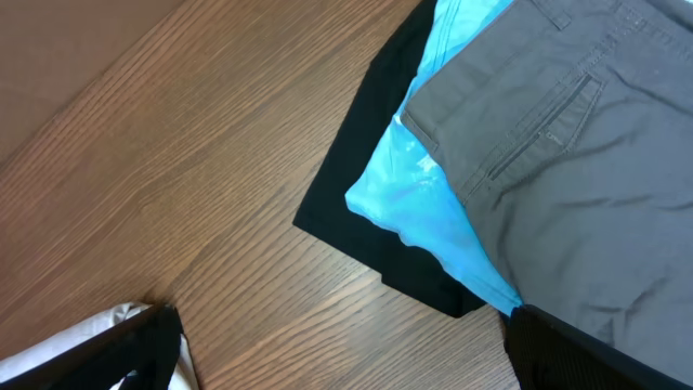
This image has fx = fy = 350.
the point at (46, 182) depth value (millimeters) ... 435
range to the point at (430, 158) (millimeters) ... 331
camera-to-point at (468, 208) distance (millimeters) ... 306
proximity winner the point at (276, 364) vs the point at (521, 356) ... point at (521, 356)
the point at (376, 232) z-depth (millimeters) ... 344
